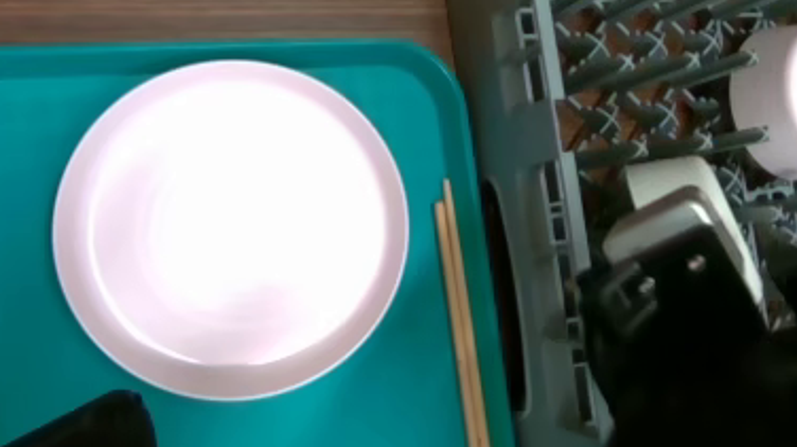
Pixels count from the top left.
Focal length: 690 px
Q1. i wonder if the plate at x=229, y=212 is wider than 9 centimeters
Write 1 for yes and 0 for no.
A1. 1

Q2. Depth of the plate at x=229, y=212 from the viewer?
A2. about 15.4 inches

